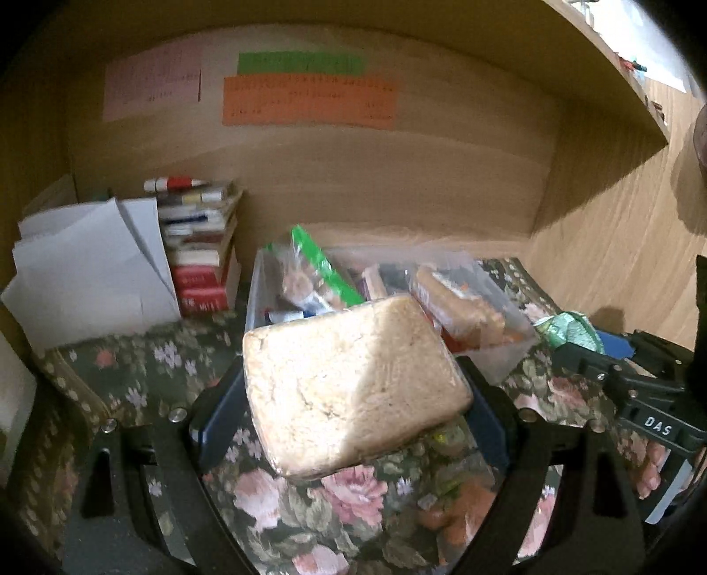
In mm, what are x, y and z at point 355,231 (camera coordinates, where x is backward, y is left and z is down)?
(-375, -3, -77)

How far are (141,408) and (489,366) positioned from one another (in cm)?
31.7

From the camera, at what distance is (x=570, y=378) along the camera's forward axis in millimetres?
247

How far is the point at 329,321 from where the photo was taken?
0.101 m

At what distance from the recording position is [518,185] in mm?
374

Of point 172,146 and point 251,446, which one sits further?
point 172,146

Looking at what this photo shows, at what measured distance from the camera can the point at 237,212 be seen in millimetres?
319

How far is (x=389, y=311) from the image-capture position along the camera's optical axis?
10.5 centimetres

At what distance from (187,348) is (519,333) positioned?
0.317 m

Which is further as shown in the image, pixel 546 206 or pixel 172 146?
pixel 546 206

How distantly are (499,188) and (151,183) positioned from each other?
1.632 feet

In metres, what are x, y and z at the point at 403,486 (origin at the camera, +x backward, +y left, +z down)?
(-0.163, -0.038, 0.152)

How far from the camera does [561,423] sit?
19.5cm

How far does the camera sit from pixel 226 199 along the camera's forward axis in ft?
0.850

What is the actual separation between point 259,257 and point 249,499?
217mm

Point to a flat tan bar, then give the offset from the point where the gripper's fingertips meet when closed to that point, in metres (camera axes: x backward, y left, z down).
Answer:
[455, 305], offset (-0.097, -0.090, -0.017)

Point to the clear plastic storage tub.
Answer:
(504, 358)

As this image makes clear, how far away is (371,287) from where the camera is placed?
242 mm

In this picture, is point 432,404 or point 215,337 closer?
point 432,404

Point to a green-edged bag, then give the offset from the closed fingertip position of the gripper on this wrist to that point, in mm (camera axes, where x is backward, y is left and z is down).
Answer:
(318, 266), offset (-76, 26, -50)
